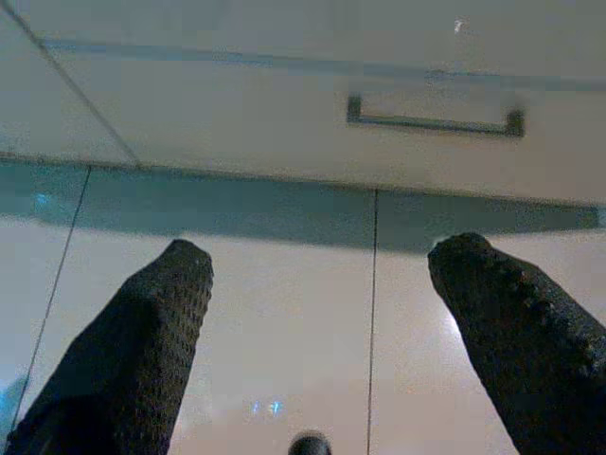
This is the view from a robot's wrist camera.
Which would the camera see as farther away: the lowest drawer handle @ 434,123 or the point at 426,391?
The point at 426,391.

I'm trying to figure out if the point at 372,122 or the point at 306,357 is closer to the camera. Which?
The point at 372,122.

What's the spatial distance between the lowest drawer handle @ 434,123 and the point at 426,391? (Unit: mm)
~433 millimetres.

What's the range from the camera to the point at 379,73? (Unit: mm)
~385 millimetres.

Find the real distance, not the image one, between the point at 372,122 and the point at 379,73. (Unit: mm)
~71 millimetres.

